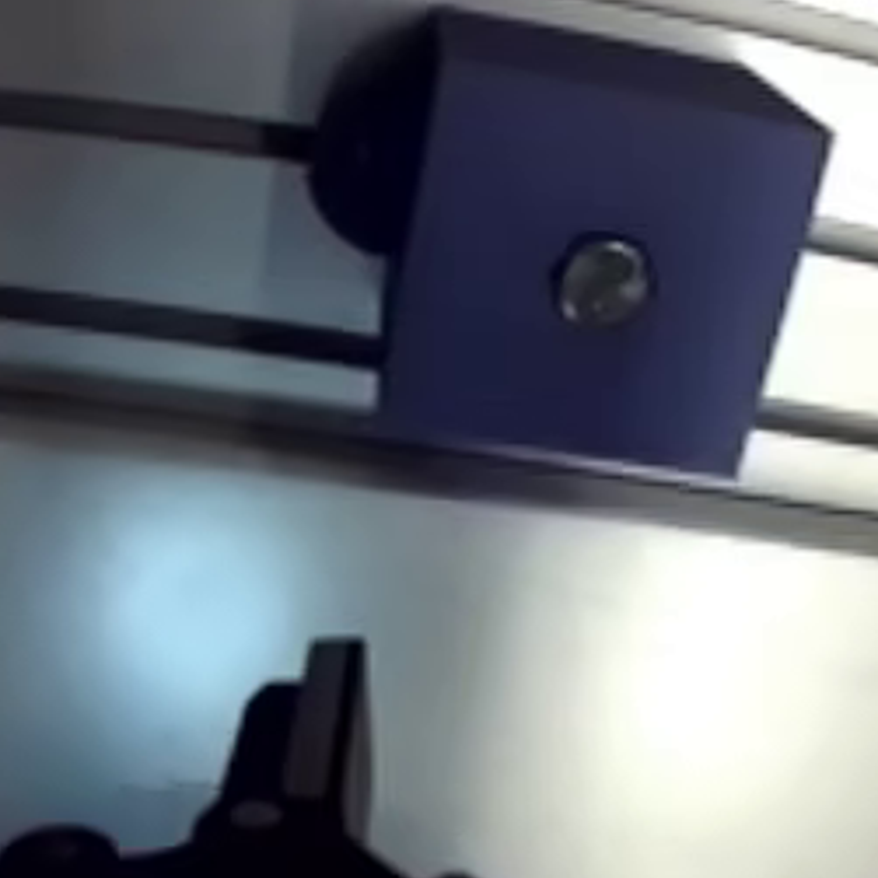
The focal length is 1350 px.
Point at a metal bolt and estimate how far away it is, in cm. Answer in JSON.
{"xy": [603, 271], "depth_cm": 24.7}
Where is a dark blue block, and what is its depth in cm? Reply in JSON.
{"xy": [589, 138], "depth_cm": 23.7}
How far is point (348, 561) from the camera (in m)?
0.347
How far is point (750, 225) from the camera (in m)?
0.246
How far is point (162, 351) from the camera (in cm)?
32.9
